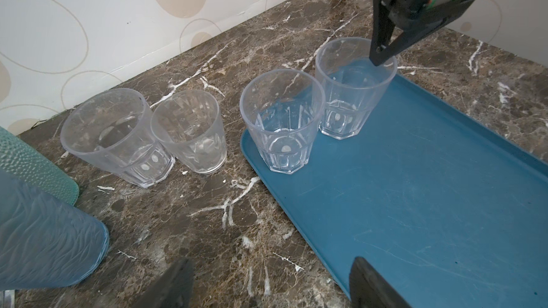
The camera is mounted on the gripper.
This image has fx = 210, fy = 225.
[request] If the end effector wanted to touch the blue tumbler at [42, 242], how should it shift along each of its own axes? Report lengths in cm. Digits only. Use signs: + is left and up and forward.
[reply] (18.3, -4.8, 5.5)
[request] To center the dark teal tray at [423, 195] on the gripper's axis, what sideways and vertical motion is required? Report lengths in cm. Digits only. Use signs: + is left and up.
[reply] (-17.4, -6.0)
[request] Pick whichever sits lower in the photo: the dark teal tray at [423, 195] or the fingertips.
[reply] the fingertips
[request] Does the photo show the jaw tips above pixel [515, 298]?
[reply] yes
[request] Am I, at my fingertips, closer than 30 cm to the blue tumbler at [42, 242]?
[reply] yes
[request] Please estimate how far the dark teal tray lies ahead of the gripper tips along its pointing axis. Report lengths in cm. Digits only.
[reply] 12.6
